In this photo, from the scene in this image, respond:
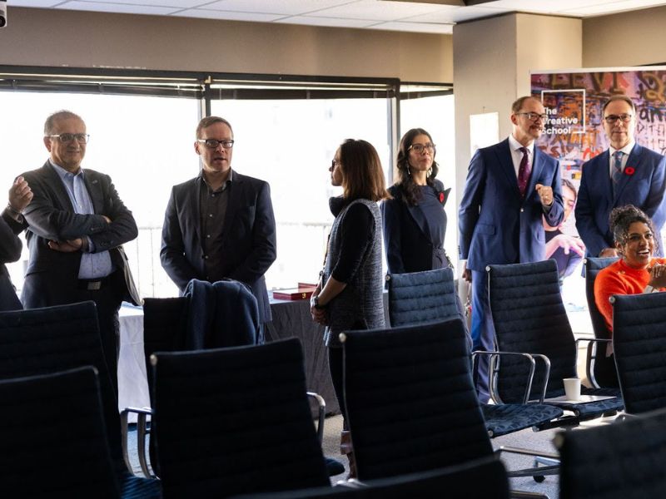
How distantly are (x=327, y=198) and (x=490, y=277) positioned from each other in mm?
4225

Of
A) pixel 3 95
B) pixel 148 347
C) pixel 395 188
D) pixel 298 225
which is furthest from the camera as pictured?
pixel 298 225

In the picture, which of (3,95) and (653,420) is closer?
(653,420)

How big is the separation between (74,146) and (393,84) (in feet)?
14.4

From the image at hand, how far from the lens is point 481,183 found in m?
5.84

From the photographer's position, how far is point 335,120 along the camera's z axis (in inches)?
333

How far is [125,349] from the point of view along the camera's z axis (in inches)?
215

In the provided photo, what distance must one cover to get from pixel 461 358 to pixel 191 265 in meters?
1.88

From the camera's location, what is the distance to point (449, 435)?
292 centimetres

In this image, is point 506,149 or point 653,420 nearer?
point 653,420

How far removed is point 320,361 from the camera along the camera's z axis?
5805mm

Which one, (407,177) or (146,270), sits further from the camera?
(146,270)

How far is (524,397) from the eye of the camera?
4.36 metres

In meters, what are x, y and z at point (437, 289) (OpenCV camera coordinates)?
(0.46, 0.18, 4.40)

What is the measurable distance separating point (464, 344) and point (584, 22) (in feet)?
18.6

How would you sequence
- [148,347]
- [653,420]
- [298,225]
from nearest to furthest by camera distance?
1. [653,420]
2. [148,347]
3. [298,225]

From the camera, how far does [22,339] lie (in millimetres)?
3242

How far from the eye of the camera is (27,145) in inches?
283

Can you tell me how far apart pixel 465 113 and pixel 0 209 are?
366 centimetres

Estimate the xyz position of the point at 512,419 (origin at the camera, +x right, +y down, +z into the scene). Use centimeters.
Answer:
(71, 68, 399)

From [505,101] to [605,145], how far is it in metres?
0.87

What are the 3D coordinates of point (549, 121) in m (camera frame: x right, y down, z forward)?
(1.58, -0.93, 7.29)

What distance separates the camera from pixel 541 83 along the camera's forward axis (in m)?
7.29
